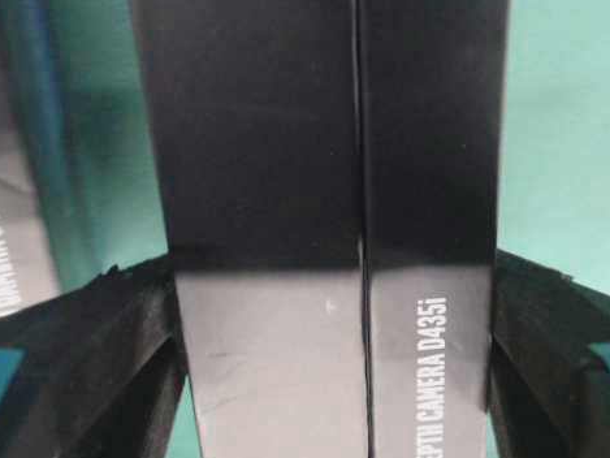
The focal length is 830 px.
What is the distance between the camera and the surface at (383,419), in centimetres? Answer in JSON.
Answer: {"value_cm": 14.4}
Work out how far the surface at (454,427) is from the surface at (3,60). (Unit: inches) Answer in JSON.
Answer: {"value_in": 3.9}
